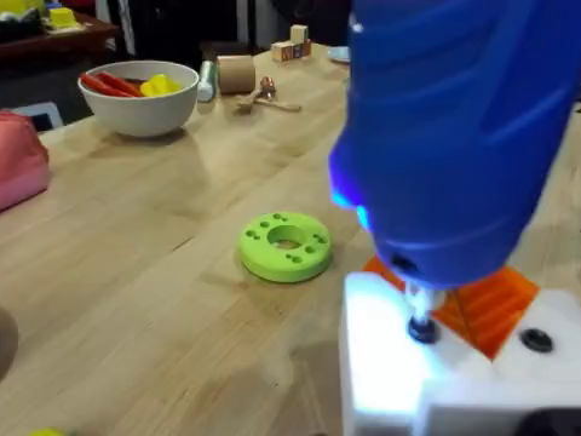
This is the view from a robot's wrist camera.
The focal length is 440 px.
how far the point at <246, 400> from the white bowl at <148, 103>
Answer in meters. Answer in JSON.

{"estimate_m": 0.395}

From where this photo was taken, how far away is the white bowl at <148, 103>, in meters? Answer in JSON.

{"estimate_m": 0.561}

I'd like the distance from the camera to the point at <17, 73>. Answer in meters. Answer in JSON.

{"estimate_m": 3.237}

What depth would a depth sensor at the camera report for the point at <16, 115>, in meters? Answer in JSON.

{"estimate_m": 0.499}

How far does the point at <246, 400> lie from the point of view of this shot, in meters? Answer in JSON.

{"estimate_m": 0.309}

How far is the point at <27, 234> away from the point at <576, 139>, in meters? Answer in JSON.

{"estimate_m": 0.765}

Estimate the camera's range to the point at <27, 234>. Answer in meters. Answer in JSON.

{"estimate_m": 0.453}

